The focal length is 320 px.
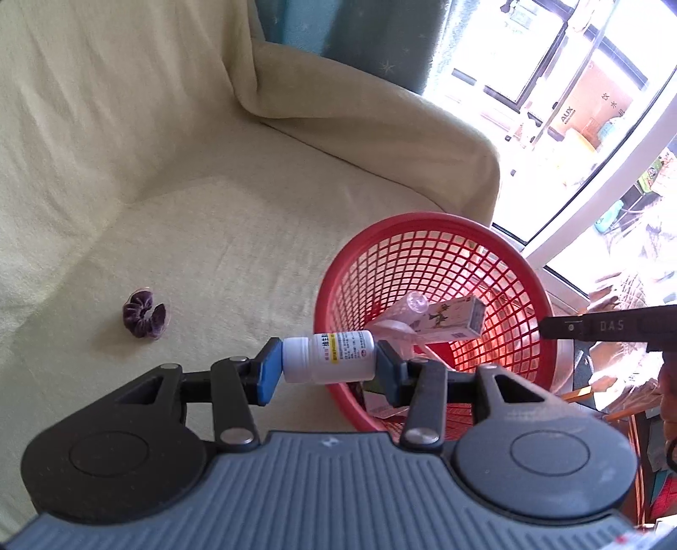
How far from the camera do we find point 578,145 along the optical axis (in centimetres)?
154.2

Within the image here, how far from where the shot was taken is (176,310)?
356 millimetres

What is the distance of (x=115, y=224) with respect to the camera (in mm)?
390

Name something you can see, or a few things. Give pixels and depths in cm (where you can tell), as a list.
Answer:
- white pill bottle (334, 356): 13.5 cm
- red mesh basket (424, 217)
- small printed box (457, 318): 28.8 cm
- clear plastic bottle (417, 301)
- purple scrunchie (144, 318): 32.4 cm
- pale yellow blanket (191, 212): 43.1 cm

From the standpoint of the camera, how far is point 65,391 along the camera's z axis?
0.878ft

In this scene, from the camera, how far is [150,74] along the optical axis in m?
0.32

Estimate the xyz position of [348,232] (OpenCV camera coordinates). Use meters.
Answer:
(0.030, -0.061, 0.477)

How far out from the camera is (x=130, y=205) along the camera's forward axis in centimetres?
41.1

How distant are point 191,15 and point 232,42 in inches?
4.99

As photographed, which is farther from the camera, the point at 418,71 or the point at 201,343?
the point at 418,71

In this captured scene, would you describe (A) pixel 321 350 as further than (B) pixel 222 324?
No

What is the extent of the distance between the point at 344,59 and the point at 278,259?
407 mm

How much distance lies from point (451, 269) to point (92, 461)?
0.32m

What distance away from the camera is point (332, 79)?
1.534 feet

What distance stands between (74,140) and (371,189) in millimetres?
462

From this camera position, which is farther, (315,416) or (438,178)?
(438,178)

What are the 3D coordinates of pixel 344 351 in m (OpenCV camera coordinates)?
(0.007, 0.033, 0.136)

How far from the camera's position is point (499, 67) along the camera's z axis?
1544 mm
